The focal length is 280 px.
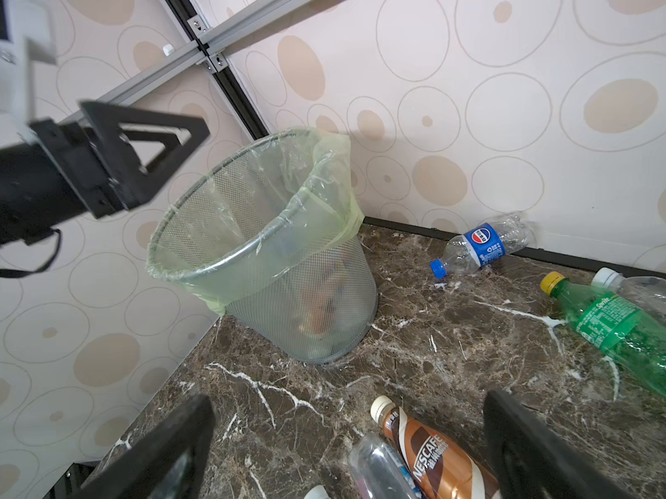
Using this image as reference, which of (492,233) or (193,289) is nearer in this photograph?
(193,289)

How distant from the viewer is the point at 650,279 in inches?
12.54

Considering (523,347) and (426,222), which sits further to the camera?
(426,222)

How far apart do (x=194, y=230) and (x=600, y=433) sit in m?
0.57

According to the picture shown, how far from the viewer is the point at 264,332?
0.42m

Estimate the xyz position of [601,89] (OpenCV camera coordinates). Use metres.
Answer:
(0.289, -0.161, 0.283)

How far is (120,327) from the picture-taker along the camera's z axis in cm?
60.2

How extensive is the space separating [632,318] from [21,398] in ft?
3.00

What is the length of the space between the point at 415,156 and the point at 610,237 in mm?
312

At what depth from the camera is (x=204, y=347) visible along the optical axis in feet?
2.10

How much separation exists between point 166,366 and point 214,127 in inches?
21.04

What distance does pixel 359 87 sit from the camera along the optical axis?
1.529ft

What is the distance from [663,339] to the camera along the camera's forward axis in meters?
0.27

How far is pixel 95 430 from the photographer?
0.60m

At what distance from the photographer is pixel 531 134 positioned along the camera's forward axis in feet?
1.17

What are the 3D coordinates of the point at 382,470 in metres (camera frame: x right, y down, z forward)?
(0.056, 0.229, 0.309)

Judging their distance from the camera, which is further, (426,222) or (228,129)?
(228,129)

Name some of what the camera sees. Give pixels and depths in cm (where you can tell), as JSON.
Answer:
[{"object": "clear blue-labelled bottle", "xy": [483, 246]}, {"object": "brown-labelled bottle", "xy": [433, 458], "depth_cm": 29.1}, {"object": "green bottle", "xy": [628, 346], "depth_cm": 28.0}]
